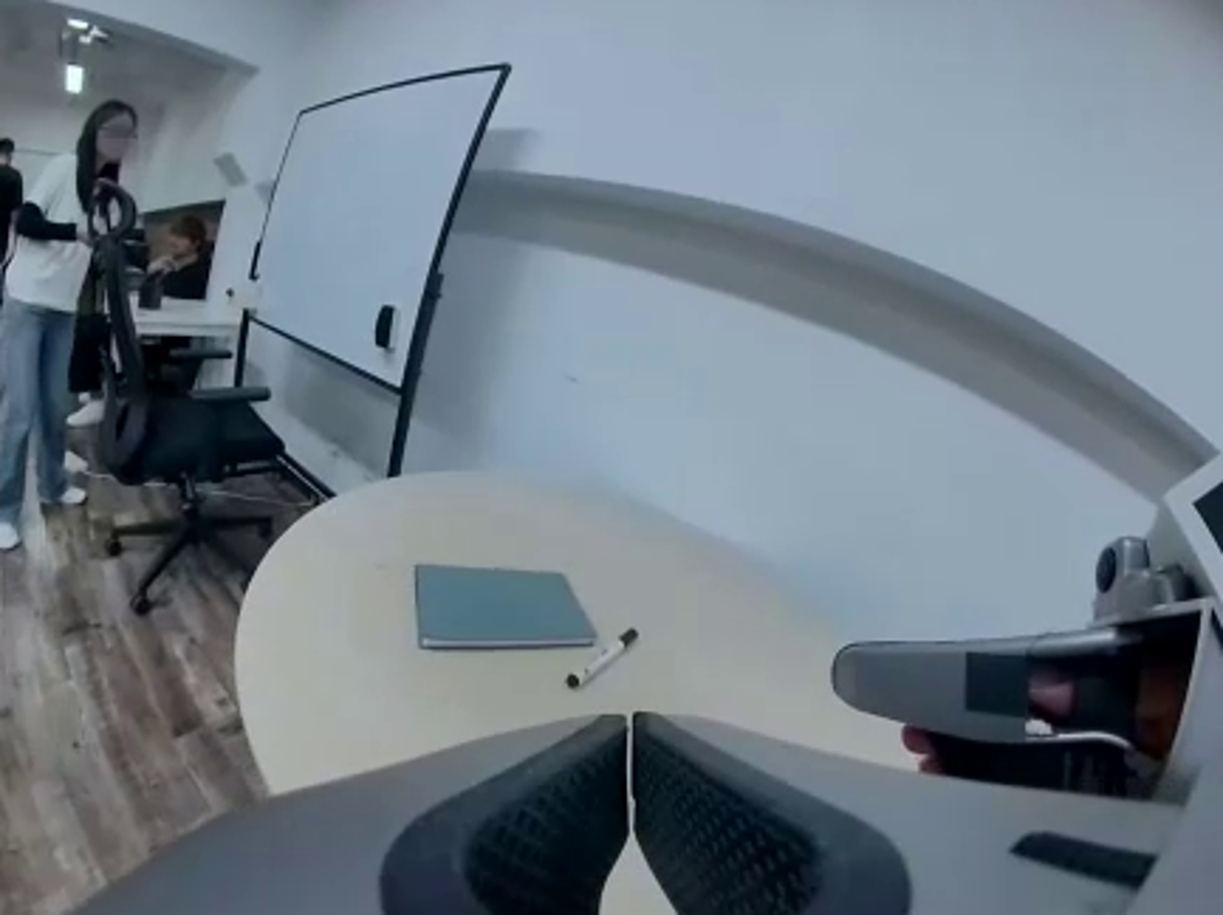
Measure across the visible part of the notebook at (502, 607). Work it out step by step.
Actual span ≈ 22.1 cm
Edge pixels: (416, 607), (577, 607)
Apparent span = 577 - 416 = 161 px
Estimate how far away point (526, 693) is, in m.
0.444
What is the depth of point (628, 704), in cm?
48.0
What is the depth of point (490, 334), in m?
1.310
